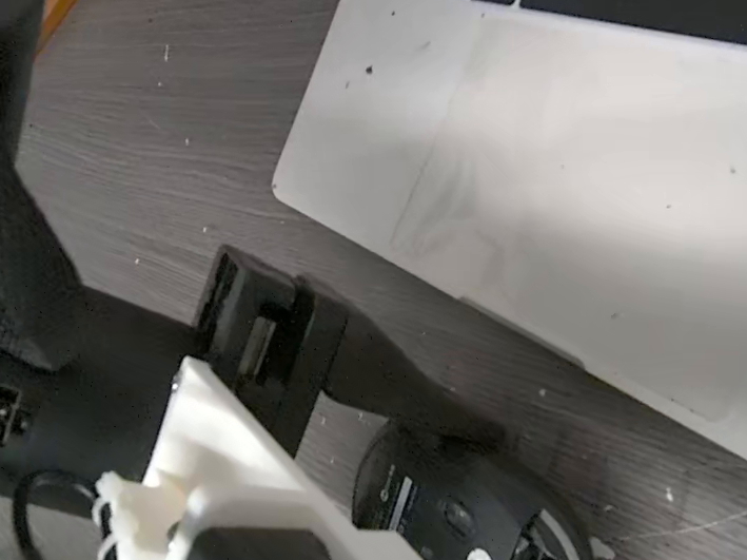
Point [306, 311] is 3.8 in above the table.
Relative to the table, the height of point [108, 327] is 5.0 in.
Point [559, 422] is 0.0 in above the table.
